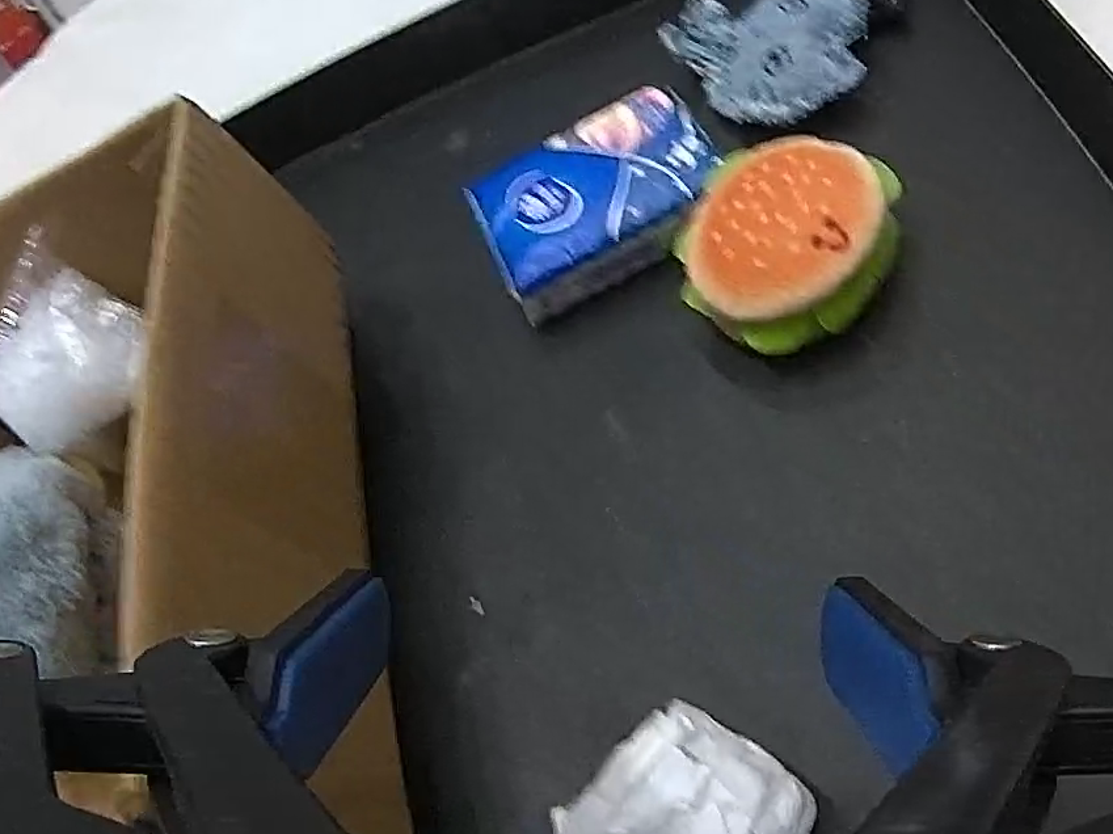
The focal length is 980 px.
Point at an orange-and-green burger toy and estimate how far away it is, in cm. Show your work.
Pixel: (791, 245)
Edges: (704, 192), (877, 294)
Span in pixels = √((877 − 704)² + (294 − 192)²) = 201 px
True span ≈ 4.9 cm
Distance = focal length × true span ÷ span in pixels = 980 × 4.9 ÷ 201 = 23.9 cm
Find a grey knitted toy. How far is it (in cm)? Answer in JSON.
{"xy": [778, 49], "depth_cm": 26.9}
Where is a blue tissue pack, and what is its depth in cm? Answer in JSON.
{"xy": [594, 199], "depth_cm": 25.7}
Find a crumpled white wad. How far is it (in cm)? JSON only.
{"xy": [686, 796], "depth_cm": 16.5}
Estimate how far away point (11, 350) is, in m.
0.237
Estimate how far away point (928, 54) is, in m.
0.275
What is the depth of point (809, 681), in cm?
19.1
